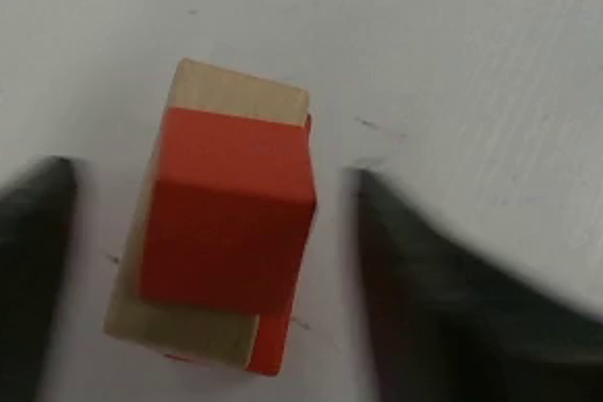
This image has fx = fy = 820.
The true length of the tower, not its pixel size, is 0.058 meters.
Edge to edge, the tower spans 0.031 meters.
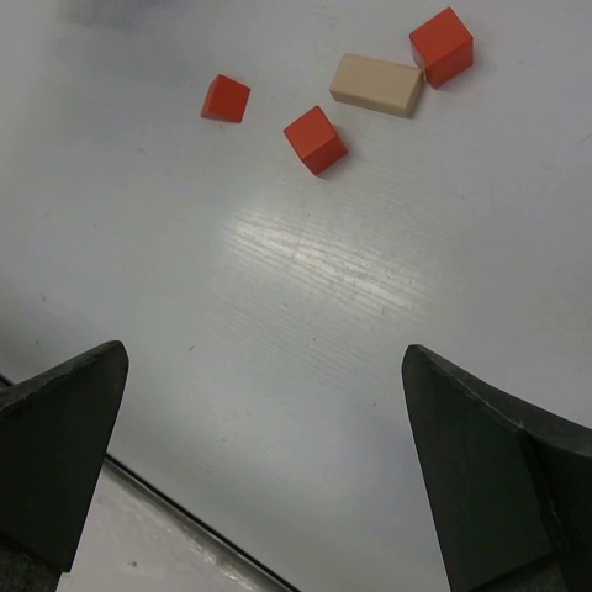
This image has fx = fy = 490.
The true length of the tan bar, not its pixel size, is 0.061 meters.
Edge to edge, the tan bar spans 0.032 meters.
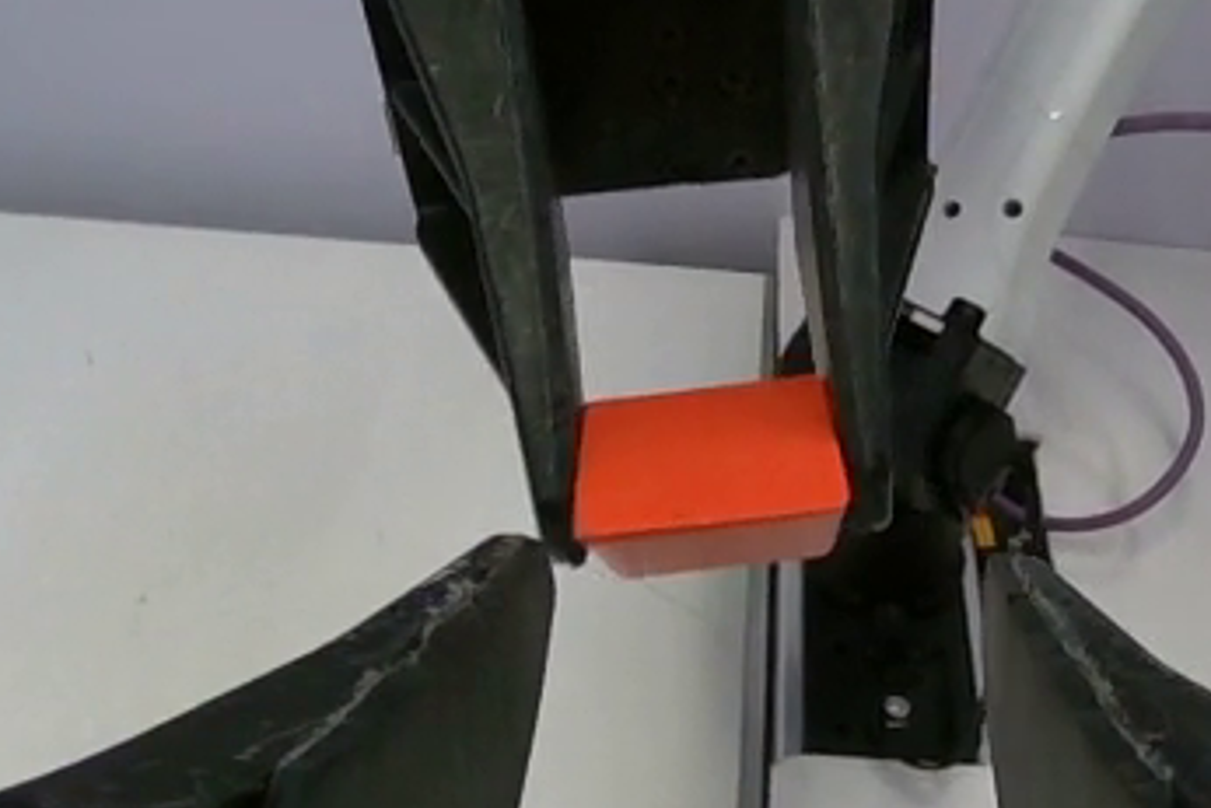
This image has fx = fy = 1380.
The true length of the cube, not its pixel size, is 0.031 meters.
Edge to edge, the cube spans 0.021 meters.
